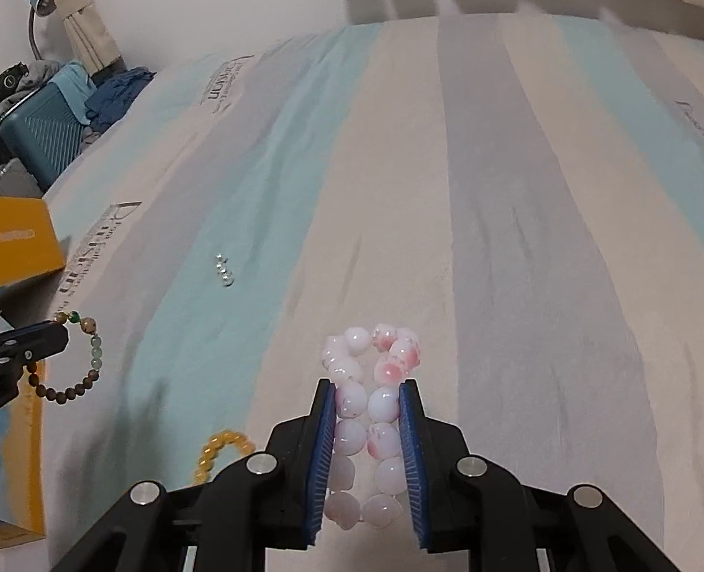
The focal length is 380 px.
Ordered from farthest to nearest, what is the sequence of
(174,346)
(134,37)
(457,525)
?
(134,37), (174,346), (457,525)

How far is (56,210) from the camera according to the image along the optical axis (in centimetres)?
64.8

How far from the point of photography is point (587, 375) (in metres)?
0.229

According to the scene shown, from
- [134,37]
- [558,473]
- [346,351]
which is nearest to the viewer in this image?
[346,351]

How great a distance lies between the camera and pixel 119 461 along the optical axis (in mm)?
257

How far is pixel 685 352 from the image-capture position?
8.35 inches

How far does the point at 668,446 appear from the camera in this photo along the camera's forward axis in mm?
177

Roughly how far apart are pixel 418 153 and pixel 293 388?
32.8 cm

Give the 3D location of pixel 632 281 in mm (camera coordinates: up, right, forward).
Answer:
(6, 243, 268)

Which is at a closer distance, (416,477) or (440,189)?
(416,477)

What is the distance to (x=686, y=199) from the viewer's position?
32.0 cm

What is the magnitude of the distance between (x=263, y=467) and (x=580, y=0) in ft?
3.989

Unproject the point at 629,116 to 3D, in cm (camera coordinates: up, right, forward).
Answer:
(27.6, 43.4, 44.6)

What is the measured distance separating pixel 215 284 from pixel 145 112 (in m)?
0.816

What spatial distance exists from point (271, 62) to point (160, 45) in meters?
0.527

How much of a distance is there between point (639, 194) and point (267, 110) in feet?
2.041

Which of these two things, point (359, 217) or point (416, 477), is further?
point (359, 217)

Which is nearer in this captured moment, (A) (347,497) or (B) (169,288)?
(A) (347,497)

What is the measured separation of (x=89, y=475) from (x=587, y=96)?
2.714 feet

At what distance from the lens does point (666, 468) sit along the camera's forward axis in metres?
0.168

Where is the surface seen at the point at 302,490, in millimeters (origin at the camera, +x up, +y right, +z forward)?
(-42, -11, 70)

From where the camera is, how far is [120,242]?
477mm

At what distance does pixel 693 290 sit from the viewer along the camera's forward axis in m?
0.244
